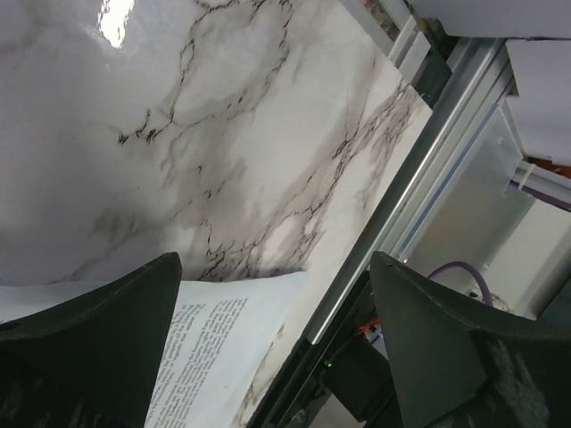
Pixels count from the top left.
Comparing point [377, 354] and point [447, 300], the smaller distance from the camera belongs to point [447, 300].
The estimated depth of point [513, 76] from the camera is 32.0 cm.
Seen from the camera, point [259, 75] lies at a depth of 14.6 cm.
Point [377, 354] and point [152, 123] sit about 30.9 cm from each other.
